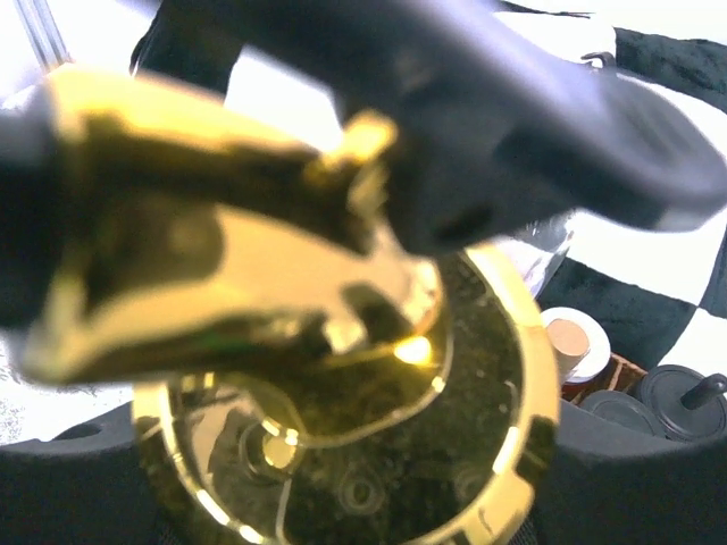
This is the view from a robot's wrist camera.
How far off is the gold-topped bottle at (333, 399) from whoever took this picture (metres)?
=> The z-distance from the camera to the gold-topped bottle at (333, 399) is 0.069 m.
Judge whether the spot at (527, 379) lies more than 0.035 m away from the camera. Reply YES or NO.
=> YES
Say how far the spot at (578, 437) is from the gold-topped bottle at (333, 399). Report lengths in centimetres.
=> The real-world distance between the spot at (578, 437) and the gold-topped bottle at (333, 399) is approximately 3.6 cm.
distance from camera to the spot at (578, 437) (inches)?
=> The spot at (578, 437) has a depth from the camera of 2.8 in.
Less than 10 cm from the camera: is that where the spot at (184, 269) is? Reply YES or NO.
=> YES
